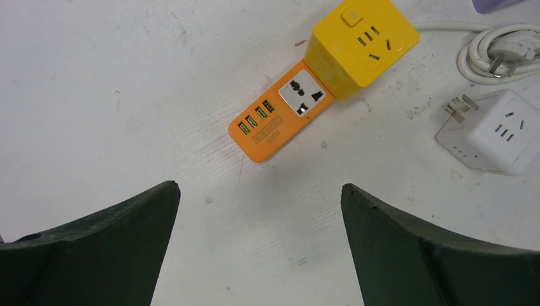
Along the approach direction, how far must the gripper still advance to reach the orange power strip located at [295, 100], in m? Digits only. 0.125
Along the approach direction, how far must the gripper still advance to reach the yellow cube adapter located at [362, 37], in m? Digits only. 0.111
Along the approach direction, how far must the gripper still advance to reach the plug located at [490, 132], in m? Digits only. 0.082
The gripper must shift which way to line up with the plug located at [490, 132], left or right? right
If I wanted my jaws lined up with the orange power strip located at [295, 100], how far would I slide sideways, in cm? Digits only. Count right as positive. +2.9
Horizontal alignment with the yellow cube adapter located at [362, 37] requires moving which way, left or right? right
